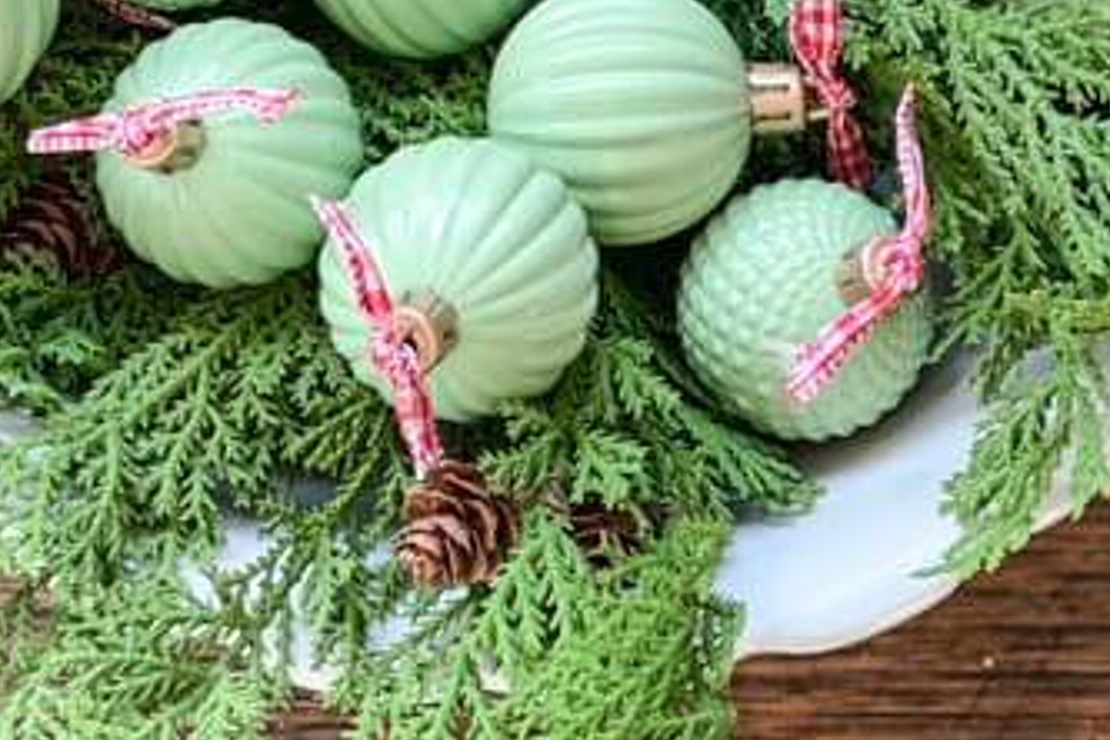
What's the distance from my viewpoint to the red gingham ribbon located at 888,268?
Around 70.3 cm.
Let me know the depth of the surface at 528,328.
Around 69.7 cm.
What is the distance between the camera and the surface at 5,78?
Around 72.1 cm.
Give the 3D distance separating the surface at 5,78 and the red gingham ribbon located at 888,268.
Around 17.0 cm.
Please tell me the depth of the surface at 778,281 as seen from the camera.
Around 71.5 cm.
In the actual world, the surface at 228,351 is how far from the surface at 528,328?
Around 6.8 cm.
